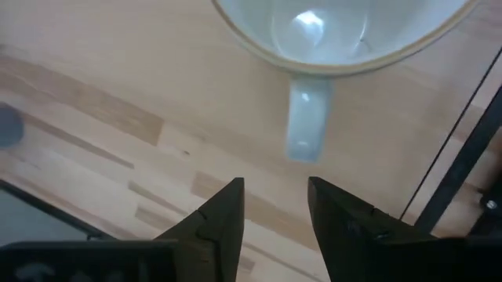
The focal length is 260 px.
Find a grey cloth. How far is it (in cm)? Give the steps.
Location: (11, 120)
Edges: (11, 107), (11, 146)
Apparent size = 146 - 107 = 39 px
Actual size ≈ 6.5 cm
Distance from the camera = focal length * actual size / apparent size = 260 * 6.5 / 39 = 43.3 cm
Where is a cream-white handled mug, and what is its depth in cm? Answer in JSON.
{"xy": [325, 38], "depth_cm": 31.4}
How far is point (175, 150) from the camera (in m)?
0.39
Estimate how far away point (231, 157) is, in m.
0.38
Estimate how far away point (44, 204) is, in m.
0.46
